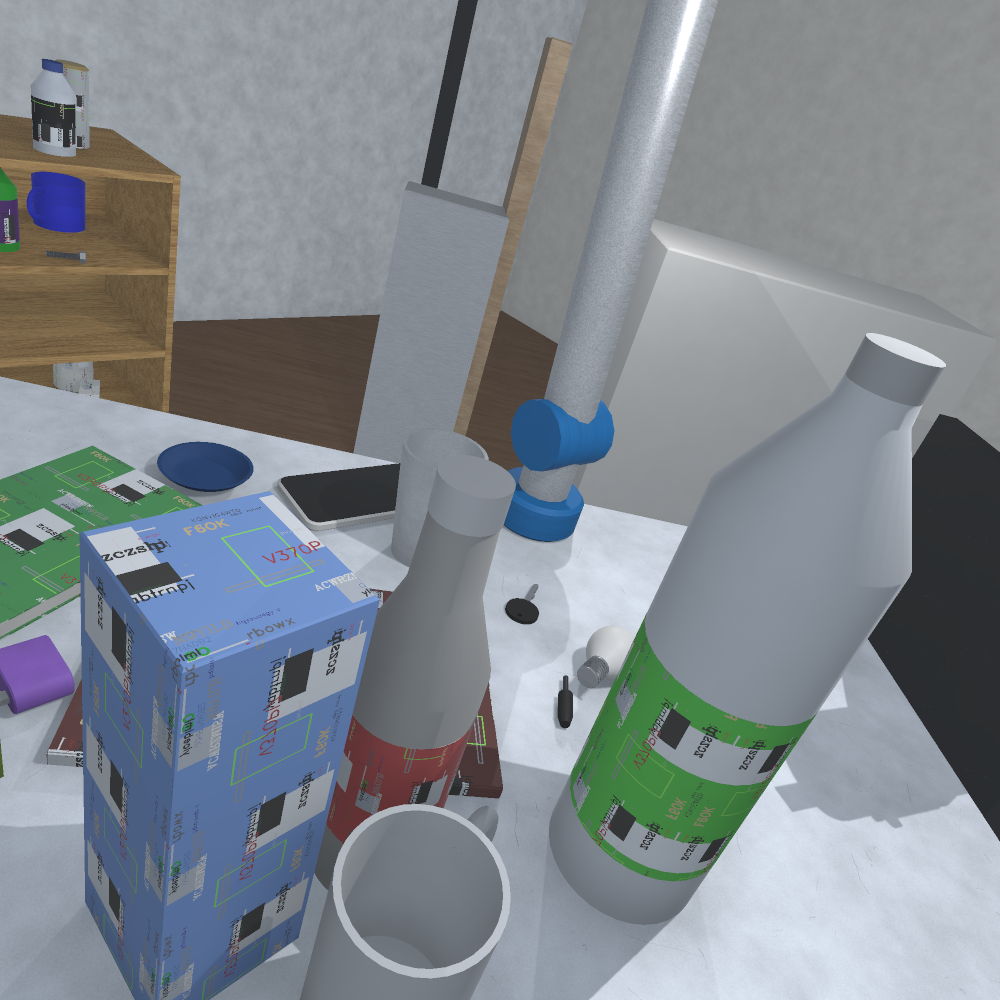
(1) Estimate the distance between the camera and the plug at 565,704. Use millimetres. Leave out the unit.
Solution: 512
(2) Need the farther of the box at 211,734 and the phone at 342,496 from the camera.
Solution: phone
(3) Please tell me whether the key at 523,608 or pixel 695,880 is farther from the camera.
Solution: key at 523,608
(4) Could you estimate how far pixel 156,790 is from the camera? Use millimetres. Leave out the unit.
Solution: 239
